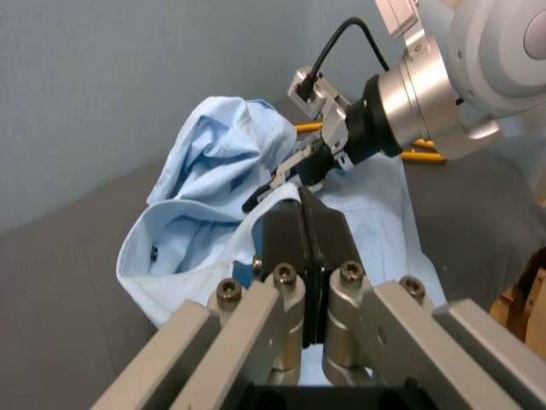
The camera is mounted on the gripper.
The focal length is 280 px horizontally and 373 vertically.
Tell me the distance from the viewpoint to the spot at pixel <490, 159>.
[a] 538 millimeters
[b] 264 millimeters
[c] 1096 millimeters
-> a
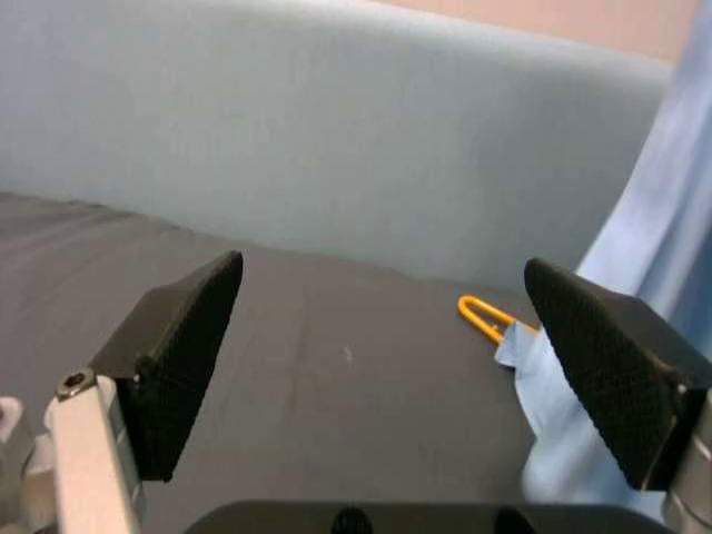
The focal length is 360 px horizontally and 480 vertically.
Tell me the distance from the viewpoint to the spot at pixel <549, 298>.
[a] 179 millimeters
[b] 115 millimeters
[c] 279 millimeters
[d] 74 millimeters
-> b
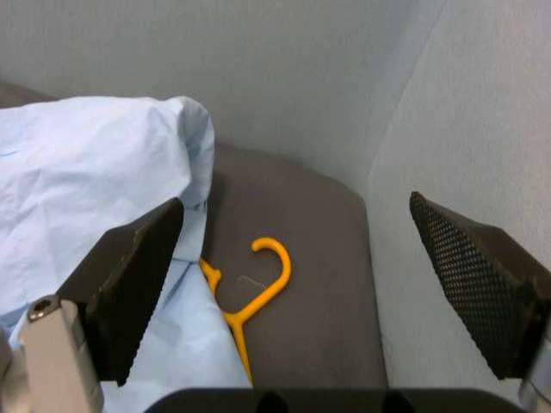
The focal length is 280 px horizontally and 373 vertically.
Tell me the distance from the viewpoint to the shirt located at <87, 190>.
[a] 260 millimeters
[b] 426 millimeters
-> a
